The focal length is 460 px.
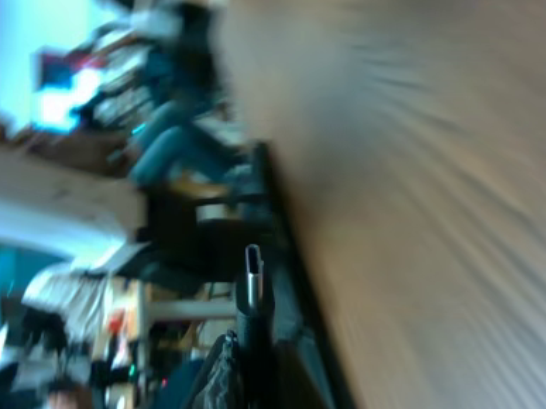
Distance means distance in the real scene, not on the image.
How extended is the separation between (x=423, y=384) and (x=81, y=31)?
349.4 centimetres

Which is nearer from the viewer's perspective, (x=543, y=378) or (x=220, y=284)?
(x=543, y=378)

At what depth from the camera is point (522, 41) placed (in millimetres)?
233

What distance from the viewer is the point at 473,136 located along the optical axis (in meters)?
0.26

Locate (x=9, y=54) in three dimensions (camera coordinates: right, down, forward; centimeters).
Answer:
(-182.2, -103.9, 309.5)

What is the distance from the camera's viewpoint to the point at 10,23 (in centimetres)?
301.7

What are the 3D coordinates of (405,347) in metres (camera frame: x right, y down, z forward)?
(0.086, 0.093, 0.300)

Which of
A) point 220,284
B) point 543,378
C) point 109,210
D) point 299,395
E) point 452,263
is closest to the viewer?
point 299,395

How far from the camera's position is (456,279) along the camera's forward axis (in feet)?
0.87

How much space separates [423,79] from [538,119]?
9.4cm

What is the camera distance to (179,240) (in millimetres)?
386

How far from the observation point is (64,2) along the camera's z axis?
3.05 meters

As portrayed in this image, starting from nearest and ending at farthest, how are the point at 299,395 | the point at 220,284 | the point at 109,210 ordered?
the point at 299,395 → the point at 109,210 → the point at 220,284

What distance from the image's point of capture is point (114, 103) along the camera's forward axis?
2.38 m

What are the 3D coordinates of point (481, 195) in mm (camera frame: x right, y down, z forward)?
(115, -5, 252)

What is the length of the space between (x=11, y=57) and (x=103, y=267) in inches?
133.45

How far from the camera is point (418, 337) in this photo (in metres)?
0.29

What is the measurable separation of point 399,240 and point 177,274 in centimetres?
18.7

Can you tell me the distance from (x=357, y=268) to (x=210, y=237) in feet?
0.45

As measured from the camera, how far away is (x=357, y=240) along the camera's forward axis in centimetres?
36.1

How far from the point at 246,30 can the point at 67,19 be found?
9.835 ft

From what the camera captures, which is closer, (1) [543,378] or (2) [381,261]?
(1) [543,378]
